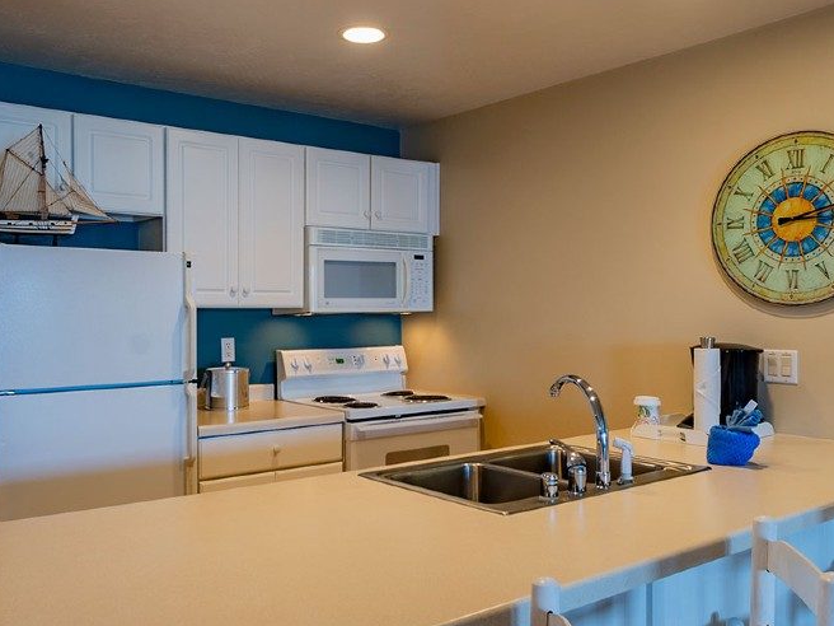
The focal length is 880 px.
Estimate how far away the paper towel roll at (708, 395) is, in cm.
275.8
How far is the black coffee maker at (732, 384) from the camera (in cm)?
281.1
